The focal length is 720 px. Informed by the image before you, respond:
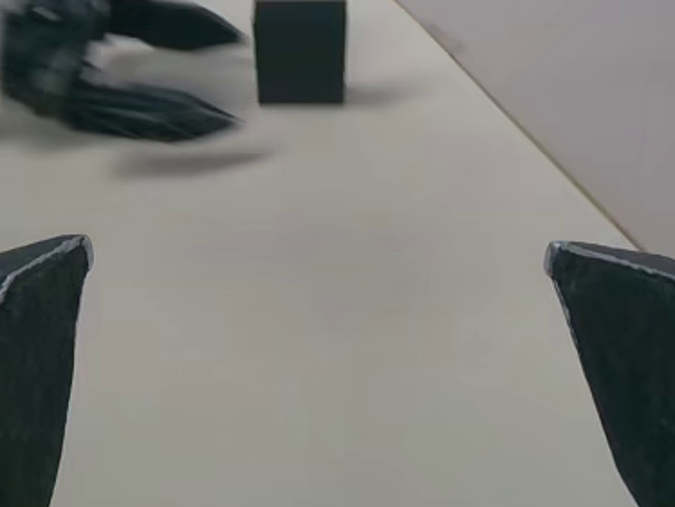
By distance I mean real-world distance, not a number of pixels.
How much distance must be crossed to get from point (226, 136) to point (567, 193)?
15.5 cm

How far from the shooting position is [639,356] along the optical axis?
0.281ft

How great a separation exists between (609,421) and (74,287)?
0.227 feet

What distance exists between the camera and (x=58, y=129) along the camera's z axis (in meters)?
0.33

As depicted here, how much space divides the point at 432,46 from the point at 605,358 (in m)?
0.32

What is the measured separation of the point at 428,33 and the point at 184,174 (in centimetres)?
16.6

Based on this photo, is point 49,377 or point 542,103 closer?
point 49,377

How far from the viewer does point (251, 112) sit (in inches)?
13.51

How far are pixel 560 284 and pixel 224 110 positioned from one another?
0.825 ft

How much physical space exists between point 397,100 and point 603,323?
27.6 cm

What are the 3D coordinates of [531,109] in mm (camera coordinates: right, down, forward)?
(94, -71, 354)

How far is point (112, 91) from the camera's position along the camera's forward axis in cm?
31.5

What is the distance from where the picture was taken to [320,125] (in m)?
0.34

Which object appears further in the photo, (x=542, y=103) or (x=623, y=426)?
(x=542, y=103)

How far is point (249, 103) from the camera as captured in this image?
347 millimetres

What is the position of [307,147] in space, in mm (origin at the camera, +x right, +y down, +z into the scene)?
(-14, -50, 330)

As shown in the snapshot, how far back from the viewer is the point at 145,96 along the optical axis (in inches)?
12.47

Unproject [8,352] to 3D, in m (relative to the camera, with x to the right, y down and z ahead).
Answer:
(-0.033, 0.010, 0.070)

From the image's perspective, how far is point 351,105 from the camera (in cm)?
35.0

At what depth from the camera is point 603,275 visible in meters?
0.09
